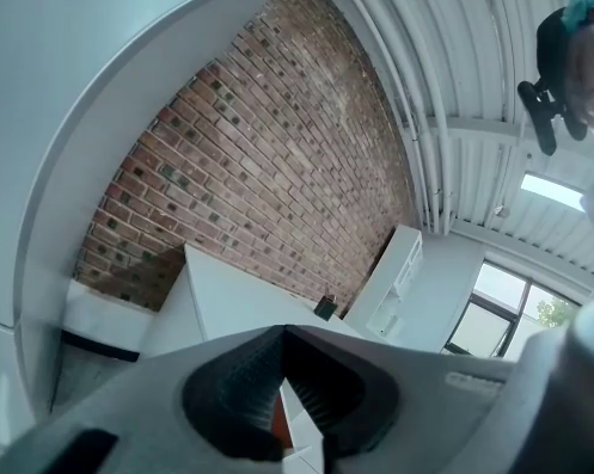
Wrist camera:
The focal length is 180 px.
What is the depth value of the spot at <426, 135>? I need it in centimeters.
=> 140.4 centimeters
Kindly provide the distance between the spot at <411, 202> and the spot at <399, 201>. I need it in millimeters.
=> 464 millimeters
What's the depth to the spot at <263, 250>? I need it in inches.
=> 40.4 inches
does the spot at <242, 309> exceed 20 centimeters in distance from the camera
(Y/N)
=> Y
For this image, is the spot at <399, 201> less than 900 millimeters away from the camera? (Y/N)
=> N
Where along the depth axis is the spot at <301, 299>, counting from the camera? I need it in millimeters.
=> 1269 millimeters
